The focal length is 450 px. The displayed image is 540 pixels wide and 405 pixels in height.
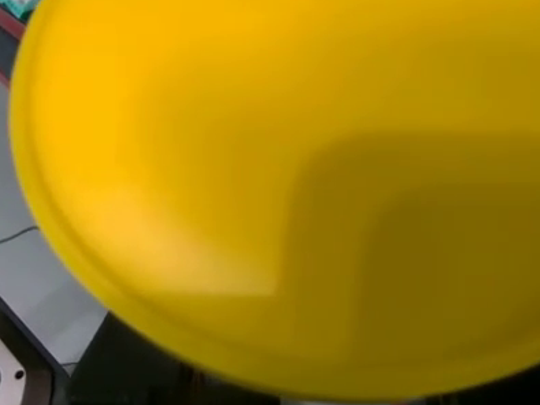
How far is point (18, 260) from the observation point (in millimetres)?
1316

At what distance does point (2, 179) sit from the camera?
4.737 ft

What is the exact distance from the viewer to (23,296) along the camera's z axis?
1.27 metres

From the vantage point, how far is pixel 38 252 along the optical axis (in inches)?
52.18

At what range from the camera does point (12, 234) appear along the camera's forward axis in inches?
53.30

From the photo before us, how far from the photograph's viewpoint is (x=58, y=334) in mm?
1207

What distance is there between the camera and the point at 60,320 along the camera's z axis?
1.22m
